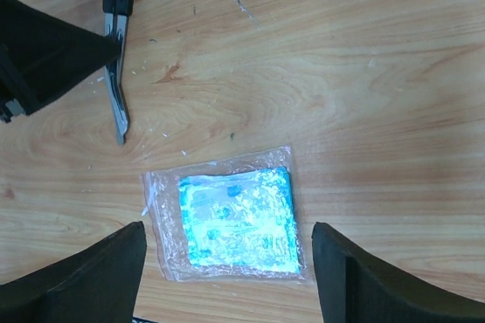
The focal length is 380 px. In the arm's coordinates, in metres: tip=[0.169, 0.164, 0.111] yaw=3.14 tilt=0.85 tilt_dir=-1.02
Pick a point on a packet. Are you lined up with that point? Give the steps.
Packet: at (236, 218)
Going straight down, the gripper lands at: (315, 192)
Gap right in the picture ≈ -0.053 m
Gap up in the picture ≈ -0.023 m
Picture right, in the arm's axes = (cos(yaw), sin(yaw)) = (cos(3.14), sin(3.14)) = (-1.000, 0.002)
Picture up, in the arm's axes = (-sin(yaw), cos(yaw)) = (-0.002, -1.000)
Move = gap right × picture right + gap up × picture up = -0.053 × (-1.000, 0.002) + (-0.023) × (-0.002, -1.000) = (0.053, 0.023) m
Target = tip + move = (0.169, 0.164) + (0.053, 0.023) = (0.222, 0.187) m
Length of the move = √(0.053² + 0.023²) = 0.058 m
Lined up (within 0.02 m)? 0.058 ≥ 0.02, so no
